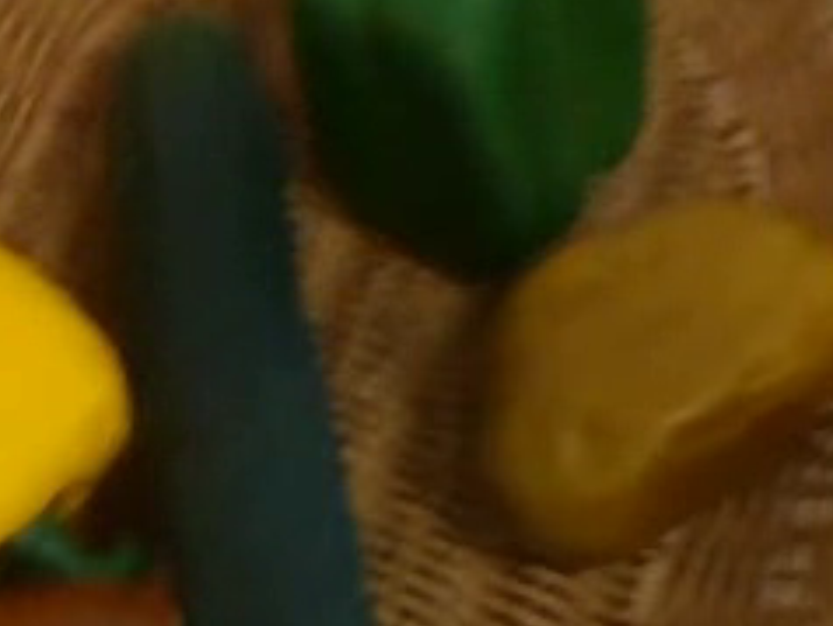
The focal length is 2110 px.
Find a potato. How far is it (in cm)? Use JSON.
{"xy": [666, 361], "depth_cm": 42.3}
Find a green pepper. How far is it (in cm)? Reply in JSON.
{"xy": [474, 36], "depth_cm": 42.6}
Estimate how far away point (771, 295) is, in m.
0.430
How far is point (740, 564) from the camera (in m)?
0.455
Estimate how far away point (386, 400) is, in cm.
47.4
